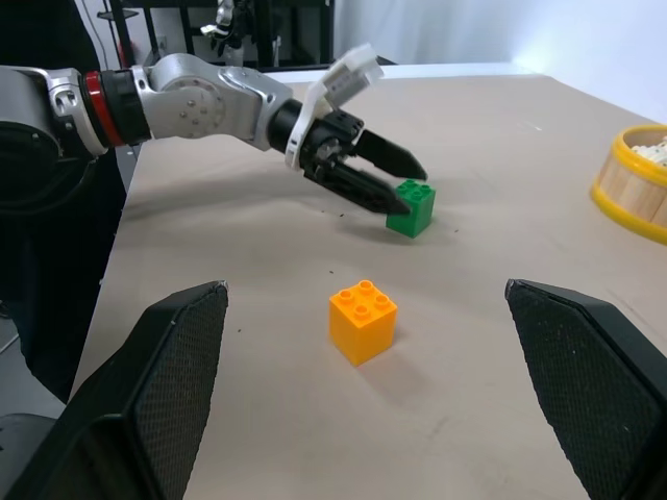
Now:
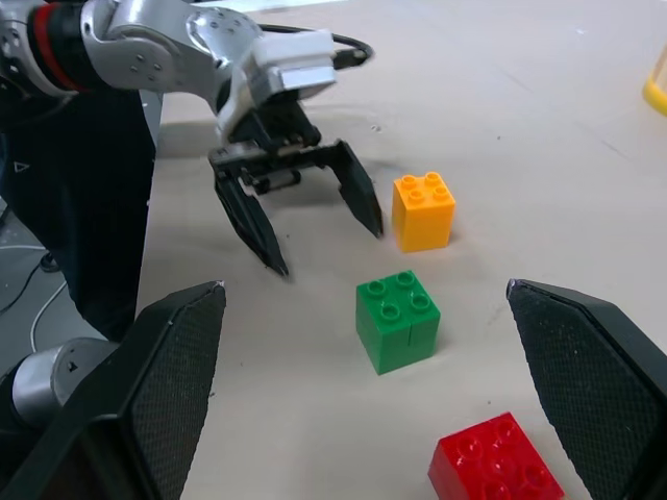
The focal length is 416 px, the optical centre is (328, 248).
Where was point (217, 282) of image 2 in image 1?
on the gripper
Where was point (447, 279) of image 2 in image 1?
[402, 370]
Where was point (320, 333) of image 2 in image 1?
[270, 425]
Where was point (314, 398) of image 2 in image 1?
[257, 498]
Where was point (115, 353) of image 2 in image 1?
on the gripper
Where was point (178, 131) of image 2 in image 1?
[150, 199]
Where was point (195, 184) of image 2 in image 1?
[160, 256]
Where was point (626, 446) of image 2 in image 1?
on the gripper
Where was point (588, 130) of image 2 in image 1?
[541, 224]
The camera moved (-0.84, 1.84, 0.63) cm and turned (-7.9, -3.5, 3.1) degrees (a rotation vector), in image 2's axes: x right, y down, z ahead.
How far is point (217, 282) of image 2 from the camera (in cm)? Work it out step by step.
Same point in image 1: it moves with the camera, so can't triangulate
Depth by eye ≈ 9.8 cm
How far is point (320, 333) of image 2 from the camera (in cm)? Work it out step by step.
Same point in image 1: (270, 425)
Lens distortion: small
Without the rotation = (270, 425) rotated by (7.9, 3.5, -3.1) degrees = (305, 362)
Parallax in y = 362 - 333 = 29 px
Pixels from centre = 362 - 248 = 114 px
Depth = (focal length * move down - pixels from centre * move ahead) / parallax = (416 * 1.84 - 114 * 0.63) / 29 = (765.44 - 71.82) / 29 = 693.62 / 29 = 23.9 cm
